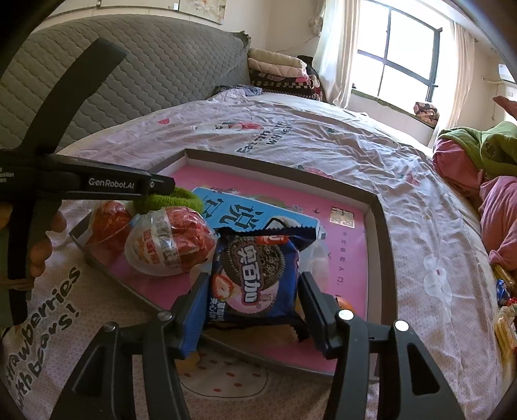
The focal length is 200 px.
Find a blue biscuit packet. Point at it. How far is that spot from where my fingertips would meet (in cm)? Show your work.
Where the fingertips would meet: at (258, 280), depth ≈ 12.9 cm
Blue biscuit packet: at (254, 283), depth ≈ 10.6 cm
Forward = object depth − fingertip depth = 10.6 − 12.9 = -2.3 cm
Right of the fingertips ≈ -0.3 cm
Down from the fingertips ≈ -0.5 cm
Straight-line distance = √(forward² + right² + down²) = √((-2.3)² + (-0.3)² + (-0.5)²) = 2.4 cm
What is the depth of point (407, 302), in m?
0.15
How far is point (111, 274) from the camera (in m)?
0.12
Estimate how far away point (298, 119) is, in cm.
59.4
